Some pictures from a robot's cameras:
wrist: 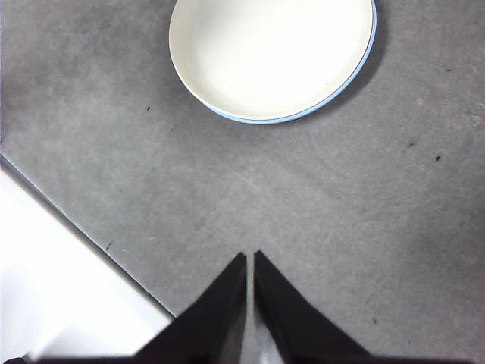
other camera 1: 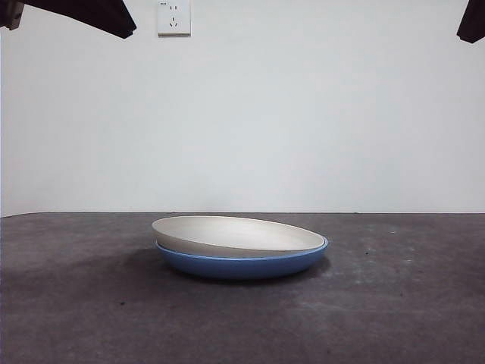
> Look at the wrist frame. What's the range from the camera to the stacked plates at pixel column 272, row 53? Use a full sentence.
The stacked plates at pixel column 272, row 53 appear at a camera distance of 0.360m.
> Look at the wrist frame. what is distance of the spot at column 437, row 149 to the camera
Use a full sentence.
Relative to the camera, the spot at column 437, row 149 sits at a depth of 0.299m.
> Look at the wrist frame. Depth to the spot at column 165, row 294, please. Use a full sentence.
The camera depth at the spot at column 165, row 294 is 0.332m.
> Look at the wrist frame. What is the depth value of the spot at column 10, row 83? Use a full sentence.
Seen from the camera, the spot at column 10, row 83 lies at a depth of 0.463m.
